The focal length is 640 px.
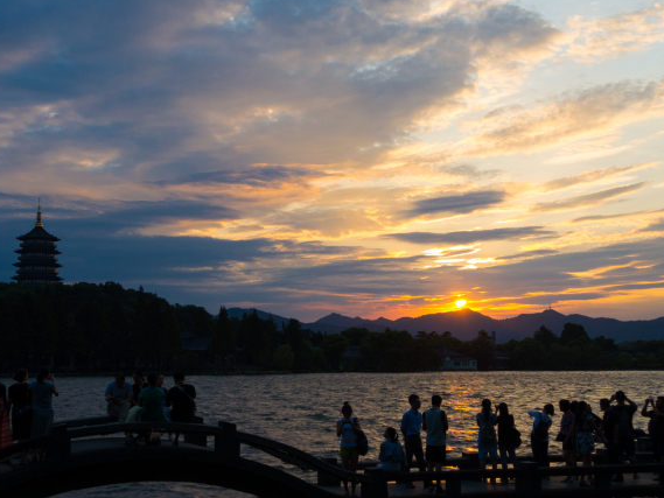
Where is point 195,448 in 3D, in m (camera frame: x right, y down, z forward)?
(-3.02, 4.42, 13.81)

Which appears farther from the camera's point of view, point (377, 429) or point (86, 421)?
point (377, 429)

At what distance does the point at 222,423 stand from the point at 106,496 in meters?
6.14

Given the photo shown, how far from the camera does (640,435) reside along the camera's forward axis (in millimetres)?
21015

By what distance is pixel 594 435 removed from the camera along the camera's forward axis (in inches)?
787

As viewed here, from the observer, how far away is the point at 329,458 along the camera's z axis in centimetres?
1771

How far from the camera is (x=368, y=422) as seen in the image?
44.5 meters

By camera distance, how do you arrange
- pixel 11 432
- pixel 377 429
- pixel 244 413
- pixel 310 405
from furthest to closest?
pixel 310 405
pixel 244 413
pixel 377 429
pixel 11 432

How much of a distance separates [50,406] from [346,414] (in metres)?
6.97

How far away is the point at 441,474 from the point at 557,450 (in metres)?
20.2

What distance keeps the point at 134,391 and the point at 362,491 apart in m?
5.92

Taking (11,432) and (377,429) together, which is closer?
(11,432)

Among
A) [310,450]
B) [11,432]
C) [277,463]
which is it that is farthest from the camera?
[310,450]

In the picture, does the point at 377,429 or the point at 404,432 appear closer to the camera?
the point at 404,432

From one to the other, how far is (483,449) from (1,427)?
38.9 ft

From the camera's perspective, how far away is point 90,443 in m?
14.9

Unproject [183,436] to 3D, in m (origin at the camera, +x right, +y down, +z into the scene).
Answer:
(-4.07, 5.18, 17.16)

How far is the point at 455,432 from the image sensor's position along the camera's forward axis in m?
39.7

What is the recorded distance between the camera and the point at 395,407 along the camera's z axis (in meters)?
61.2

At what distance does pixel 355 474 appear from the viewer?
15.1m

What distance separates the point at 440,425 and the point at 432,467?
1.08 meters

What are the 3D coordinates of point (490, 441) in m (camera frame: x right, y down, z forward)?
(3.97, 4.96, 17.08)

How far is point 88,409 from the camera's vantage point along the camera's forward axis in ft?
173
